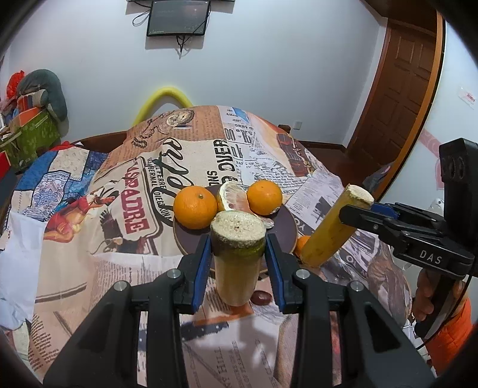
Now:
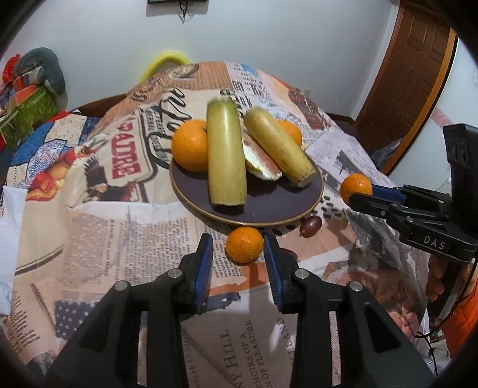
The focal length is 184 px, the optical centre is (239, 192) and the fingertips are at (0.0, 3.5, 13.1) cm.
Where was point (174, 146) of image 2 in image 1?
[175, 208]
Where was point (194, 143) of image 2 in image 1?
[192, 209]
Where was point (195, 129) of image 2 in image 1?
[192, 195]
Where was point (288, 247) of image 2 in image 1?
[266, 289]
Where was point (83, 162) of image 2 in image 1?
[97, 213]
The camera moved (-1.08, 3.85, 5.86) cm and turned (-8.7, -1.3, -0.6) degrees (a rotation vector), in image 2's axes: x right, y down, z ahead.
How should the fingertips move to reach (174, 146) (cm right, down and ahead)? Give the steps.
Match in image 1: (175, 208)
Lens distortion: too large to triangulate
Depth by eye ≈ 19.4 cm
Right of the camera ≈ -7.4 cm
Down from the camera ≈ -5.2 cm
Offset = (right, down, depth) - fingertips = (-7.4, -5.2, 19.4) - (0.0, 3.5, 13.1) = (-7.4, -8.7, 6.3) cm
Is that point where the fingertips would close? no
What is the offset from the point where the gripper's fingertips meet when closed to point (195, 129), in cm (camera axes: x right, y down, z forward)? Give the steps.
Match in image 1: (192, 195)
Lens distortion: too large to triangulate
Depth by eye ≈ 19.3 cm
Right of the camera ≈ -4.9 cm
Down from the camera ≈ -7.1 cm
Offset = (right, down, depth) - fingertips = (-4.9, -7.1, 19.3) - (0.0, 3.5, 13.1) = (-4.9, -10.6, 6.2) cm
Is that point where the fingertips would close? no
